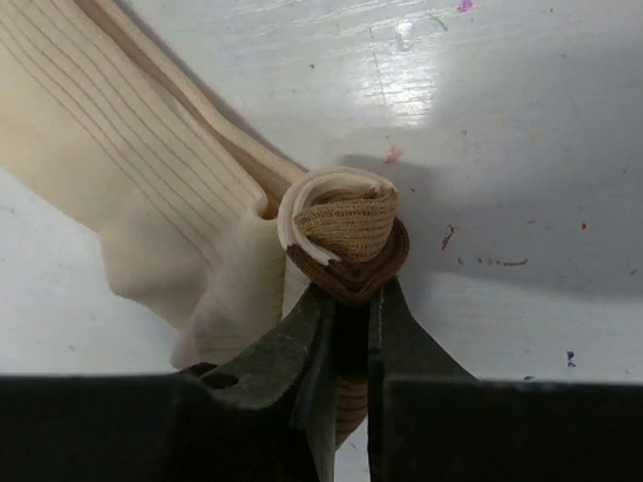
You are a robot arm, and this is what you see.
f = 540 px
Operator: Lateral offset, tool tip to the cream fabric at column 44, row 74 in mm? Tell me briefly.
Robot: 89 mm left to line up with the cream fabric at column 44, row 74.
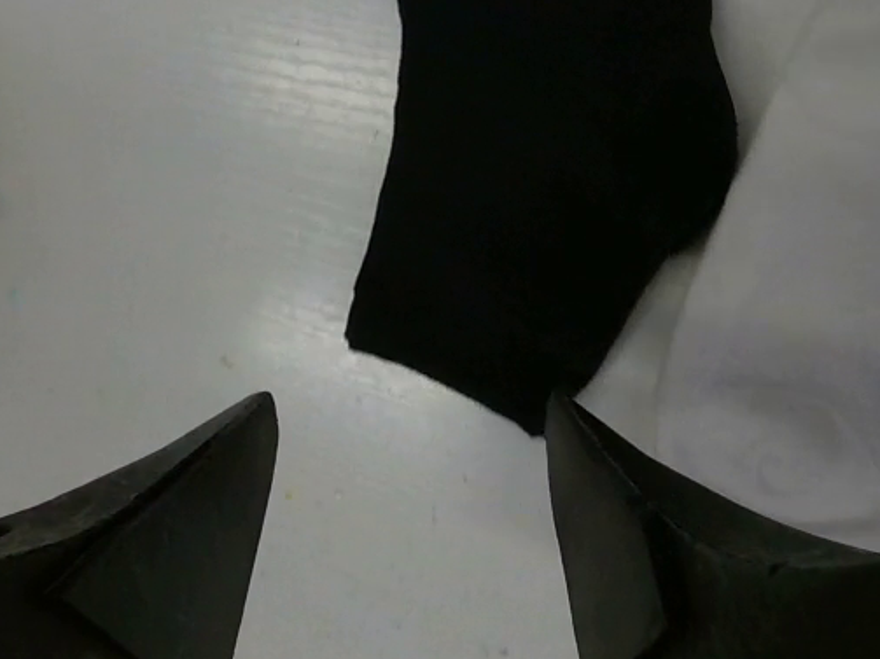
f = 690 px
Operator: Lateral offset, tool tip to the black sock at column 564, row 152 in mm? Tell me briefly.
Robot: 41 mm right to line up with the black sock at column 564, row 152.
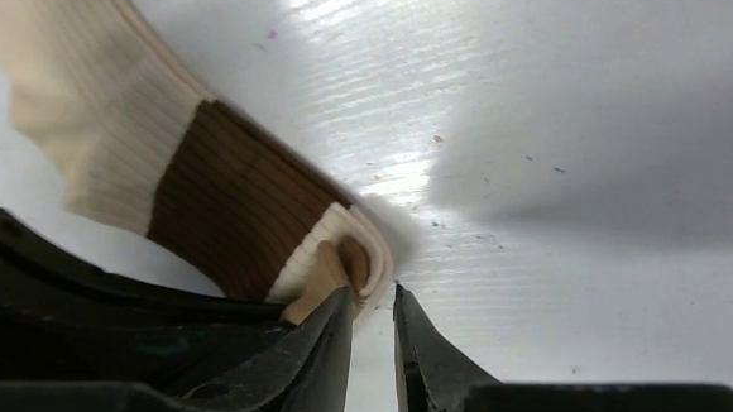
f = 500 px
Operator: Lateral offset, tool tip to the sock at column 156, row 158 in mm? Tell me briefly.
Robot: 93 mm left to line up with the sock at column 156, row 158.
